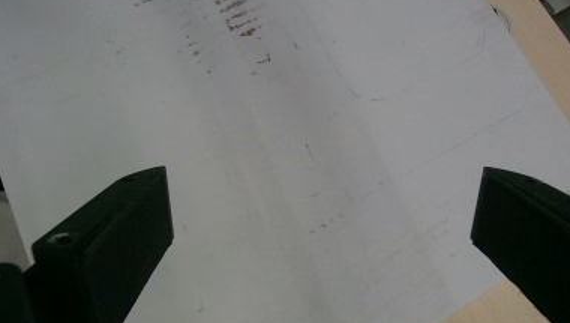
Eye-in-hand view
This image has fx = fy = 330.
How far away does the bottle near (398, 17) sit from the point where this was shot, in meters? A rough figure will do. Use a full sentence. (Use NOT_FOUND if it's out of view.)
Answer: NOT_FOUND
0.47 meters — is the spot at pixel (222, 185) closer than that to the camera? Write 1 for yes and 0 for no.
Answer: 1
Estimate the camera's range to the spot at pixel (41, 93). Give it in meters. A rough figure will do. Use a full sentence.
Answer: The spot at pixel (41, 93) lies at roughly 0.28 meters from the camera.
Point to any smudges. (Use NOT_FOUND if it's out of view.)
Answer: (231, 11)
